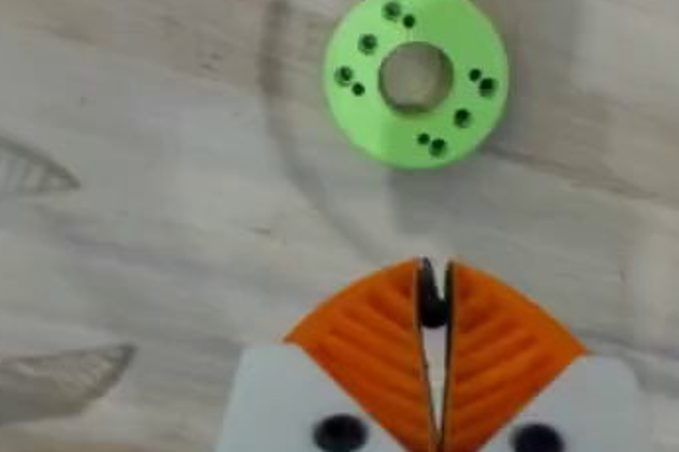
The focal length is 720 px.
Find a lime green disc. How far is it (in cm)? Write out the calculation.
Position in the image: (417, 75)
Opposite edges: (350, 10), (480, 140)
Size in the image = √((480 - 350)² + (140 - 10)²) = 184 px
Actual size ≈ 8.7 cm
Depth = focal length · actual size / size in the image = 720 · 8.7 / 184 = 34.0 cm
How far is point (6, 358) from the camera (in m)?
0.42
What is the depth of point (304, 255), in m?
0.40
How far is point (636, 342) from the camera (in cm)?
42.9
